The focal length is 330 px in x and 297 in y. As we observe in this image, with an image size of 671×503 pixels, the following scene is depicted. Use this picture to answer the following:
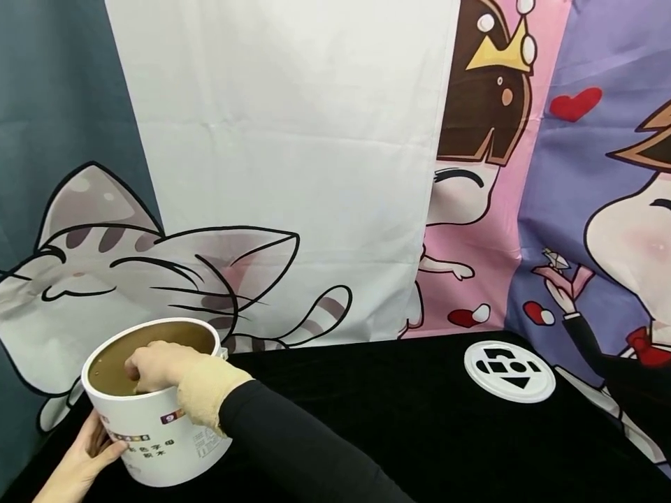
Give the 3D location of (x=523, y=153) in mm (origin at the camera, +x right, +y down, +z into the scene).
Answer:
(367, -212, 628)

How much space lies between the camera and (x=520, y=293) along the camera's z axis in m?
0.77

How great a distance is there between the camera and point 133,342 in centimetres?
54.6

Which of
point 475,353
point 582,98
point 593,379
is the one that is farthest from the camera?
point 475,353

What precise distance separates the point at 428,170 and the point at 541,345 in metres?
0.54

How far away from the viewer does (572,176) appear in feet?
1.89

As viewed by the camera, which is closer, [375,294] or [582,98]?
[582,98]

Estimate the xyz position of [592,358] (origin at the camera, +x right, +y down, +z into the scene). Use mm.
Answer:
(480, 221, 599)

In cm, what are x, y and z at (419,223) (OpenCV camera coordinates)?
(17.1, -6.2, 65.4)

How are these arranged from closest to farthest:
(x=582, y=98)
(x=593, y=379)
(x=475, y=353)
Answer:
(x=582, y=98) → (x=593, y=379) → (x=475, y=353)

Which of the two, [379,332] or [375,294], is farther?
[379,332]

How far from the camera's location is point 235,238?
63.4 cm

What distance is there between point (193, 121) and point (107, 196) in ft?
0.71

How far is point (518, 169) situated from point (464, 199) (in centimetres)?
13.1

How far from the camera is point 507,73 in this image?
0.56 metres

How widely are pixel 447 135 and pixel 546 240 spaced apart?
326 millimetres

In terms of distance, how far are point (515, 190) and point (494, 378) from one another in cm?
43.6

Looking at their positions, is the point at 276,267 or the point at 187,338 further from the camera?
the point at 276,267

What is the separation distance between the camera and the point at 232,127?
1.746 ft

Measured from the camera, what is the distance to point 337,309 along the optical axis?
2.476ft

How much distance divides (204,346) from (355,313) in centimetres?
32.7

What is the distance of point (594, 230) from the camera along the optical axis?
1.859 feet

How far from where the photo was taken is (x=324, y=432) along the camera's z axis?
325mm
